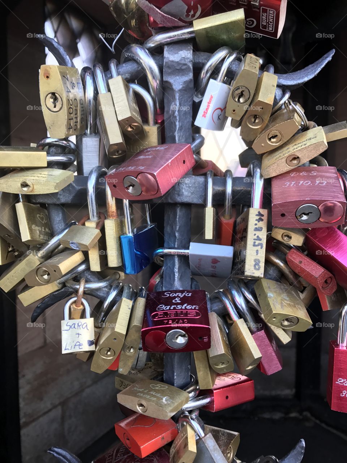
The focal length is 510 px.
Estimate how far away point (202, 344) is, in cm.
30.5
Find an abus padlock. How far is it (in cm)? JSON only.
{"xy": [151, 171], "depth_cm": 28.4}
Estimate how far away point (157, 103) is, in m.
0.33
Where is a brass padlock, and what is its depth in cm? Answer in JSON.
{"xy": [107, 117], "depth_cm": 31.0}
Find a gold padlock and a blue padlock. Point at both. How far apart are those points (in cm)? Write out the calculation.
Gold padlock: at (62, 100), depth ≈ 30.1 cm
Blue padlock: at (138, 242), depth ≈ 32.9 cm
Offset in the image plane ≈ 9.4 cm
Depth offset = 32.9 - 30.1 = 2.8 cm
Straight-line distance = √(offset in the image plane² + depth offset²) = √(9.4² + 2.8²) = 9.8 cm
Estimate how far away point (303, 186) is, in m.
0.30
